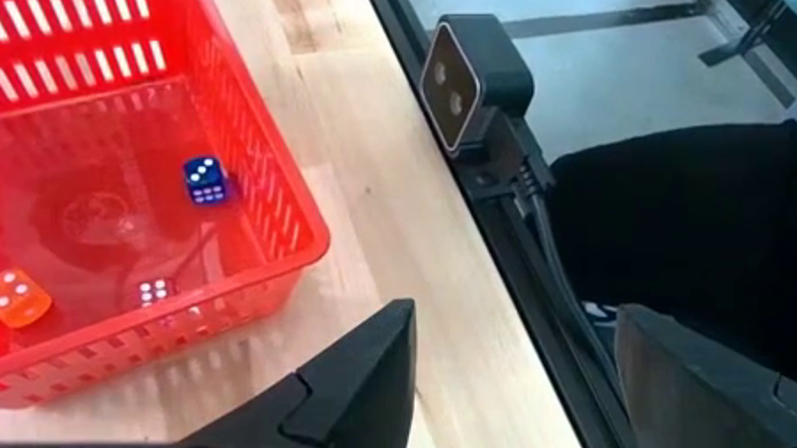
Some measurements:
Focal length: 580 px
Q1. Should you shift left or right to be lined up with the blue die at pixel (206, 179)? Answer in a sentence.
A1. Relative to my fingers, the blue die at pixel (206, 179) is on my left.

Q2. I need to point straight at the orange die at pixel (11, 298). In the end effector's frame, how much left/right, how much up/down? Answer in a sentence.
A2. It's 15.7 centimeters left and 2.6 centimeters down in the gripper's frame.

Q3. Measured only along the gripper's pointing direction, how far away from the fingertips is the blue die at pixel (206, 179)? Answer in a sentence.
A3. The axial distance from the jaws to the blue die at pixel (206, 179) is 11.9 centimeters.

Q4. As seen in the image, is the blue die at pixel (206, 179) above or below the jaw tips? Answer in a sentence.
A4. In the image, the blue die at pixel (206, 179) is above the jaw tips.

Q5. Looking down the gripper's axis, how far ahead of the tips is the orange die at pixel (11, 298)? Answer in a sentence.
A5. The along-axis distance from the fingertips to the orange die at pixel (11, 298) works out to 6.9 centimeters.

